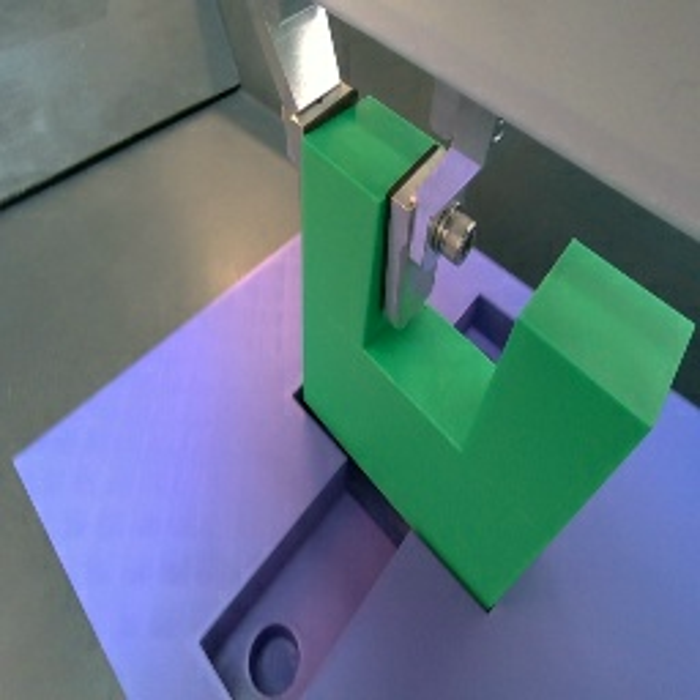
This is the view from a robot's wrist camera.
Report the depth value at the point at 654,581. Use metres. Somewhere near 0.161 metres.
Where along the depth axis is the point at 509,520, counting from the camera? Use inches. About 4.8 inches from the camera.
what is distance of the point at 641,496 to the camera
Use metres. The point at 641,496 sits about 0.178 metres away.
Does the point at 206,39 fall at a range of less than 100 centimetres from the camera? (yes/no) yes
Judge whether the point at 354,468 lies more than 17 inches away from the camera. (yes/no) no
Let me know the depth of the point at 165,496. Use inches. The camera is 6.7 inches from the point at 165,496.
